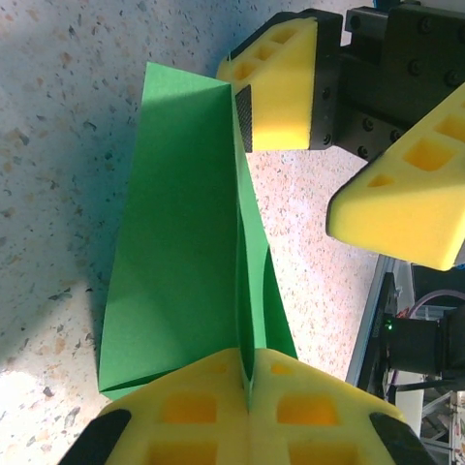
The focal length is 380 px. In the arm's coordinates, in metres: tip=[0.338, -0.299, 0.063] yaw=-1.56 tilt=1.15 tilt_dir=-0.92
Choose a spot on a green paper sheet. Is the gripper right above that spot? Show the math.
Green paper sheet: at (193, 291)
Going straight down, the gripper lands at: (126, 350)
Error right in the picture ≈ 0.010 m
Error up in the picture ≈ 0.018 m
Picture right, in the arm's axes = (cos(yaw), sin(yaw)) = (cos(-1.56), sin(-1.56)) = (0.011, -1.000)
Picture up, in the arm's axes = (-sin(yaw), cos(yaw)) = (1.000, 0.011)
Move = error right × picture right + error up × picture up = 0.010 × (0.011, -1.000) + 0.018 × (1.000, 0.011) = (0.018, -0.010) m
Target = tip + move = (0.338, -0.299) + (0.018, -0.010) = (0.356, -0.309) m
Distance to move = √(0.018² + (-0.010)²) = 0.021 m
Lined up (within 0.02 m)? 0.021 ≥ 0.02, so no
